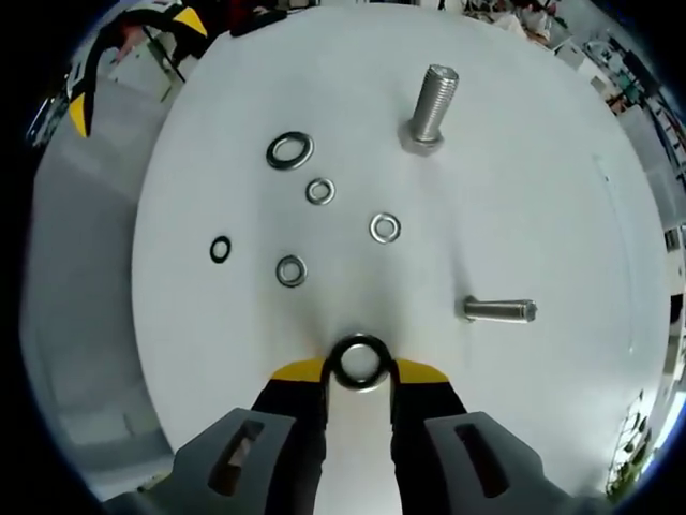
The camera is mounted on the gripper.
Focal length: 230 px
The distance between the camera and the held washer near (359, 363) comes out to 12.2 cm.
The estimated distance from the spot at (509, 395) to the held washer near (359, 363) is 11.6 cm.
The real-world distance between the spot at (210, 258) and the spot at (228, 93) is approximately 18.6 cm.
The spot at (509, 395) sits 11.3 cm from the camera.
The spot at (400, 201) lies at roughly 13.9 cm from the camera.
